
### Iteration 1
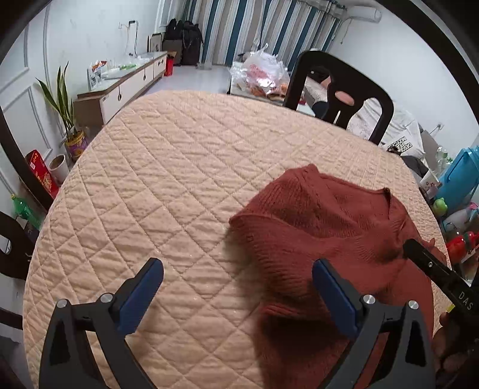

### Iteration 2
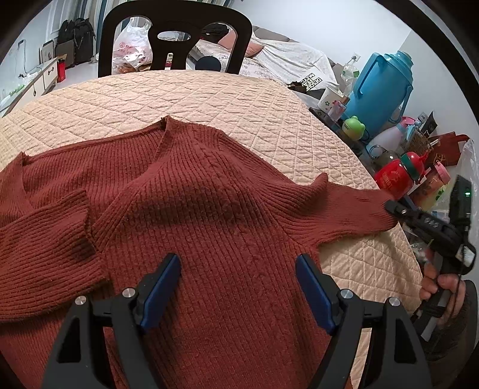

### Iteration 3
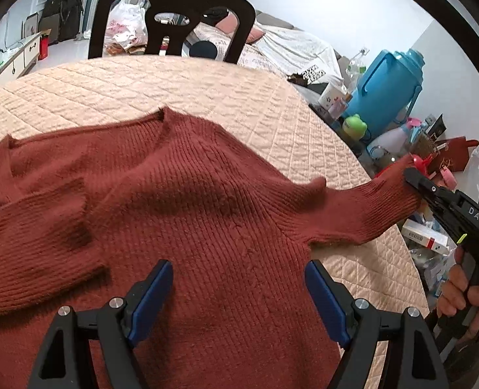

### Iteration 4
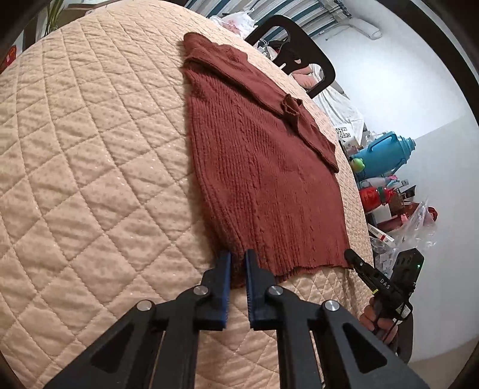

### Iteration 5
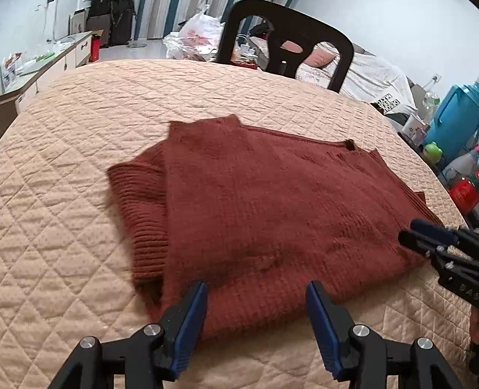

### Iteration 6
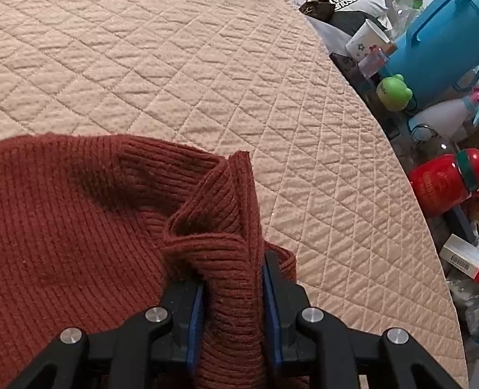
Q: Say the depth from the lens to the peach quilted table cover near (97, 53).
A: Roughly 18.7 centimetres
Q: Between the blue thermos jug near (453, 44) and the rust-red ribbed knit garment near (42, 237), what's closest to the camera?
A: The rust-red ribbed knit garment
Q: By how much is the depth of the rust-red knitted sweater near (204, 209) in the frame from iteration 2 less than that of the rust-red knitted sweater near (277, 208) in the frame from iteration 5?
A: 4.3 centimetres
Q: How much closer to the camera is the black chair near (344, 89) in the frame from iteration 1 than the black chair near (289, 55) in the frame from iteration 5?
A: 14.8 centimetres
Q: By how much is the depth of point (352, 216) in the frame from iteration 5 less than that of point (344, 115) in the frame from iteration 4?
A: 160.1 centimetres
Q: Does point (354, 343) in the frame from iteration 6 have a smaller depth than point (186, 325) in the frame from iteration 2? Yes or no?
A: Yes
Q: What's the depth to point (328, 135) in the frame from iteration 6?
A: Roughly 29.0 centimetres
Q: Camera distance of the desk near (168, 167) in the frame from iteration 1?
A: Roughly 18.9 centimetres
